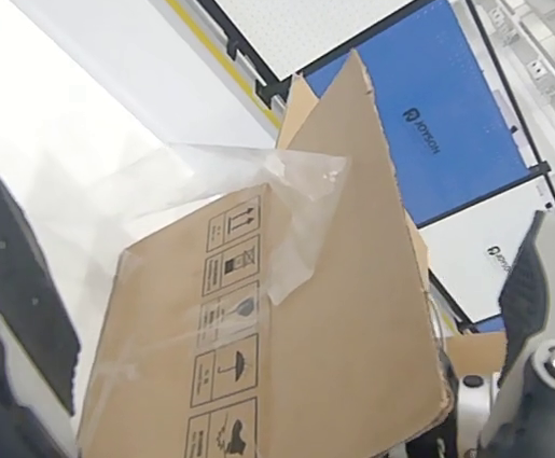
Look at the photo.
Camera distance of the spot at <372, 308> (inches)? 8.5 inches
Camera distance of the spot at <165, 341> (inches)? 13.7 inches
Camera distance of the spot at <495, 259> (inches)? 147.5 inches
Camera distance of the spot at <154, 69> (inches)? 74.7 inches
Camera distance of the spot at <19, 40> (inches)? 17.5 inches
Camera distance of the spot at <296, 89> (inches)? 17.5 inches
